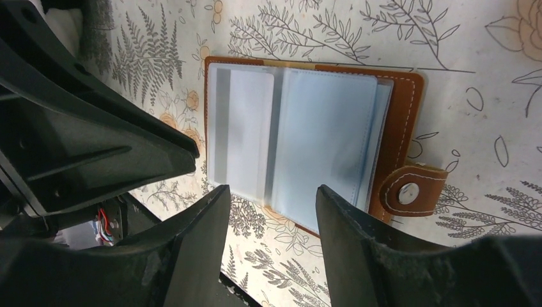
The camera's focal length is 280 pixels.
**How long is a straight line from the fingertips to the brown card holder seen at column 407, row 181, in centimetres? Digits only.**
6.7

